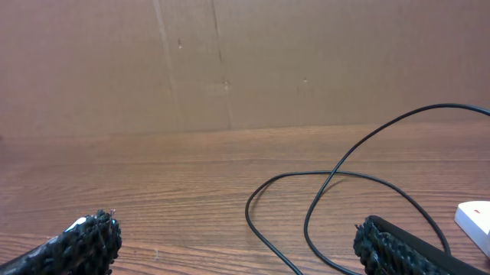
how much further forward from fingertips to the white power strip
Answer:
roughly 14.5 cm
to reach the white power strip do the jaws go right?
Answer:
yes
